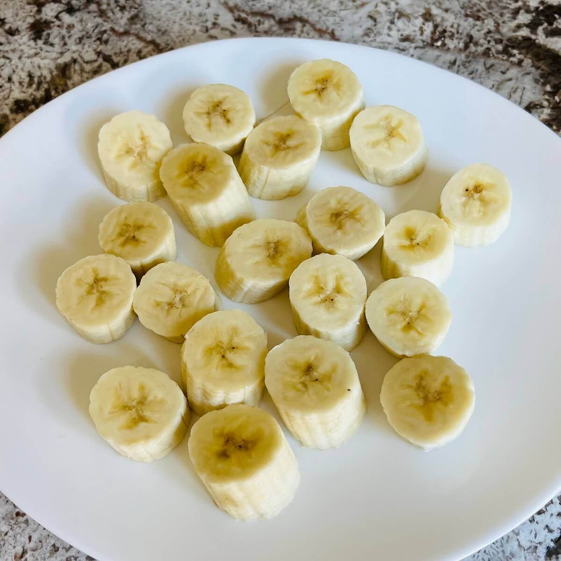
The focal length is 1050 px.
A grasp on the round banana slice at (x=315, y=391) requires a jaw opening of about 1.1 inches.
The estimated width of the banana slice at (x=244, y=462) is 1.2 inches.
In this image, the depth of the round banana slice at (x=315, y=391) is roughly 13.4 inches.
